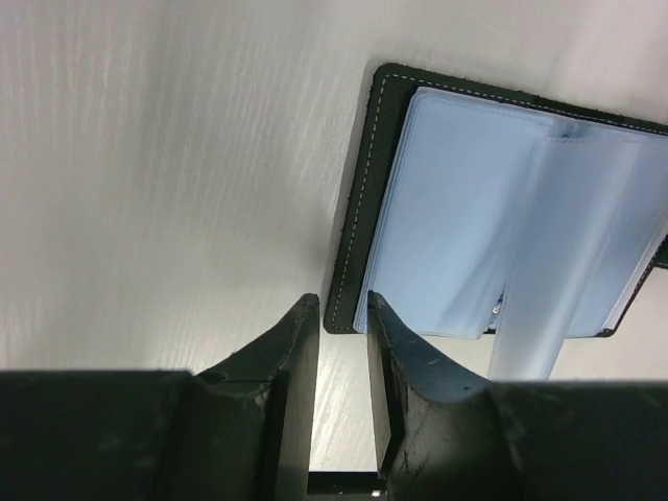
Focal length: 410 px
Now determine: the spot at pixel (447, 219) or the spot at pixel (152, 143), which is farther from the camera? Tell me briefly.
=> The spot at pixel (447, 219) is further away.
Which is further off, the spot at pixel (347, 109) or the spot at pixel (384, 277)? Tell me briefly.
=> That's the spot at pixel (384, 277).
What depth does the camera see the spot at pixel (183, 301) at? Tell me briefly.
=> 15.2 cm, roughly.
What's the depth of the spot at pixel (374, 293) in this frame? Tell me briefly.
=> It's about 14.2 cm away.
Can you tell how far the spot at pixel (32, 210) is from the camera? Tell me briefly.
=> Close to 12.7 cm.
Distance from the spot at pixel (152, 143) to the spot at pixel (347, 109)? Tell me briefly.
=> They're about 6.3 cm apart.
